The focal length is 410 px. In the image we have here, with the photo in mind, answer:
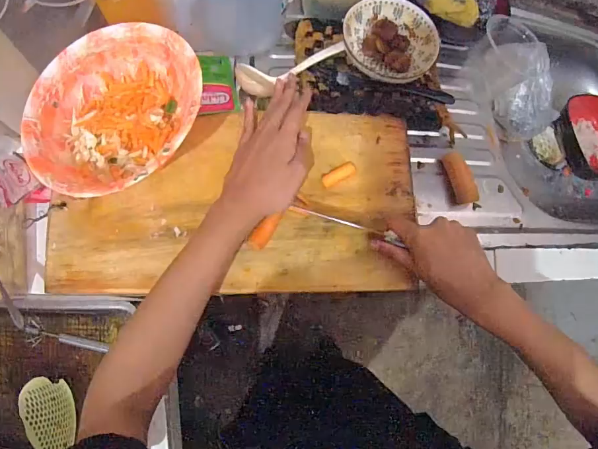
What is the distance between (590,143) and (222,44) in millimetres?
638

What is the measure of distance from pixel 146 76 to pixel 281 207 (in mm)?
206

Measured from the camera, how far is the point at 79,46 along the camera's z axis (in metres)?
0.347

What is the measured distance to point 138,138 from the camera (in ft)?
1.240

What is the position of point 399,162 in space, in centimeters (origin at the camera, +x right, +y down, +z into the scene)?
(10.5, -6.6, 41.6)

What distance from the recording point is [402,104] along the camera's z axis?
0.456 m

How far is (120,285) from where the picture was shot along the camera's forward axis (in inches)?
15.06

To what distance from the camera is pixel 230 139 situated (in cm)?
41.0

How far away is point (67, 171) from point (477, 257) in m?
0.396

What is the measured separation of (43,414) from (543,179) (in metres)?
0.925

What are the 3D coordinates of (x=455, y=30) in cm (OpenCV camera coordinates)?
(20.9, -26.4, 47.2)

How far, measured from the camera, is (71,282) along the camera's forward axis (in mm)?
376

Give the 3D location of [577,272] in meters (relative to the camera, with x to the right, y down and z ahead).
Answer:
(0.360, 0.052, 0.431)

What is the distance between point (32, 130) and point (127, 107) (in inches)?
3.93

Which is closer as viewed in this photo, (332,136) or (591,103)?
(332,136)

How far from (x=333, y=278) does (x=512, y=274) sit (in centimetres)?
22.3

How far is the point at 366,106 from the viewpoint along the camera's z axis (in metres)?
0.451

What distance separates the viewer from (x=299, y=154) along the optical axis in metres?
0.380

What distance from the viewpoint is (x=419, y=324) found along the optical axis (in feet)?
3.997
